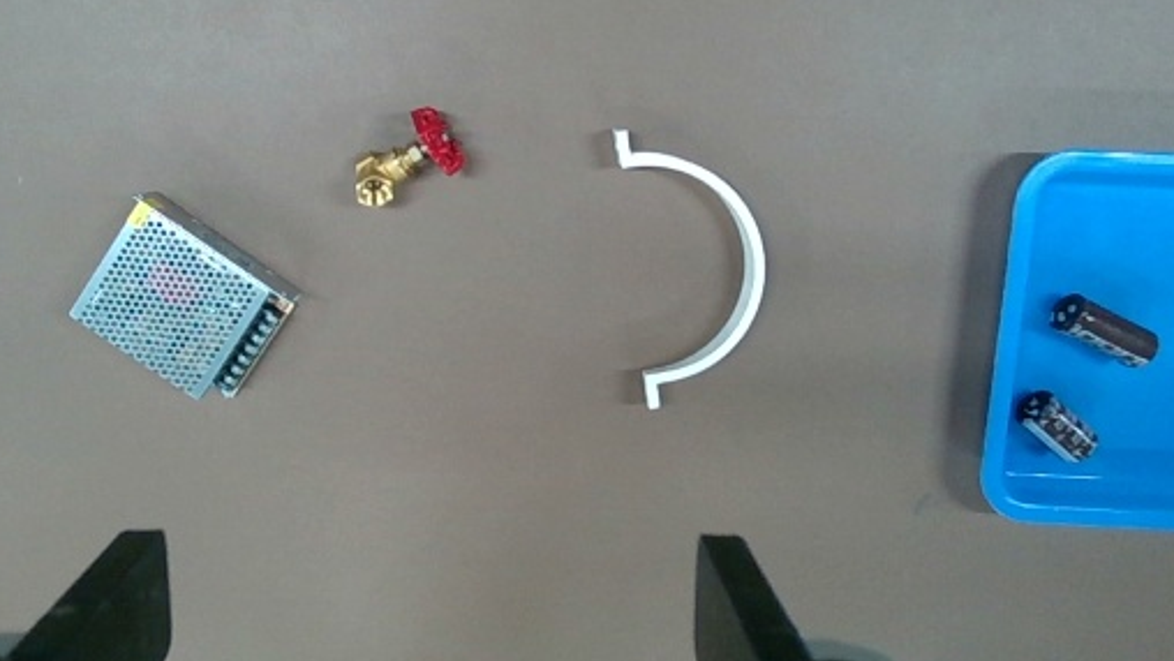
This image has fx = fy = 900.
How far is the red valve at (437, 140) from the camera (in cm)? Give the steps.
True size ≈ 4.8 cm
Opposite edges: (419, 109), (455, 171)
Size in pixels = √((455 − 419)² + (171 − 109)²) = 72 px
Distance = focal length × true size / size in pixels = 900 × 4.8 / 72 = 60.0 cm
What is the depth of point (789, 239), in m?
0.639
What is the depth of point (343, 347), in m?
0.659
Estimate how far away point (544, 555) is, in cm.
67.8
